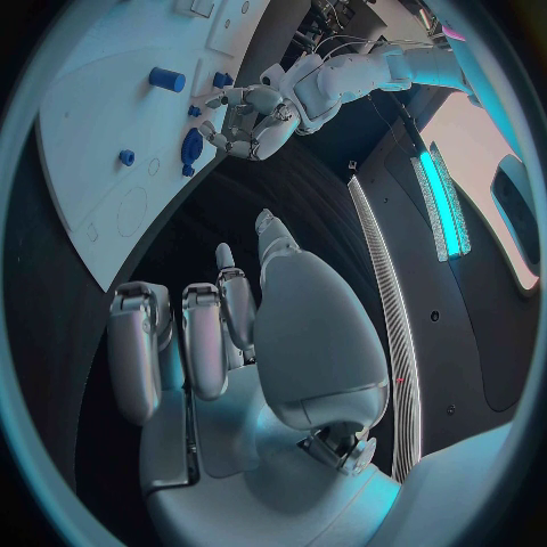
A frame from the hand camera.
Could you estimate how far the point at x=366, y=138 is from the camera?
171.4 centimeters, roughly.
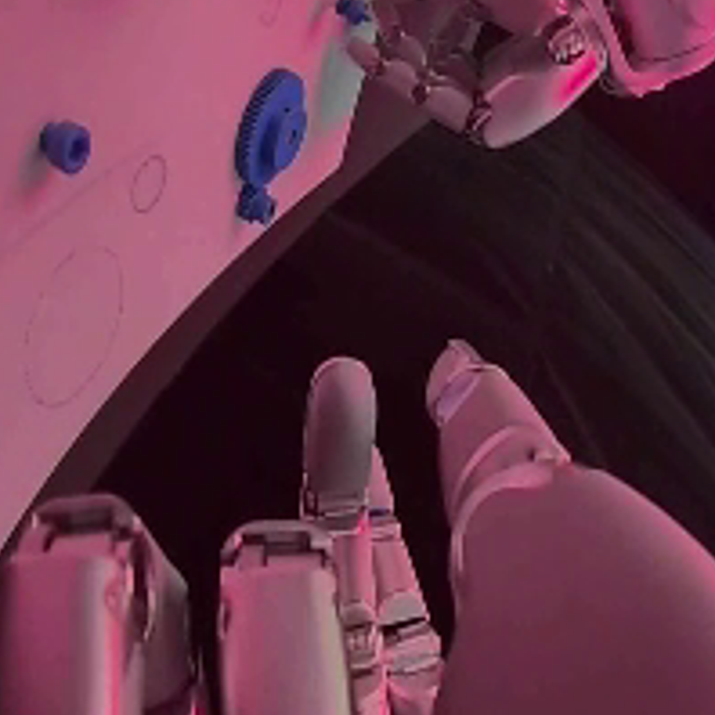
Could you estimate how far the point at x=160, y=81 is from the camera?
22.3 centimeters, roughly.
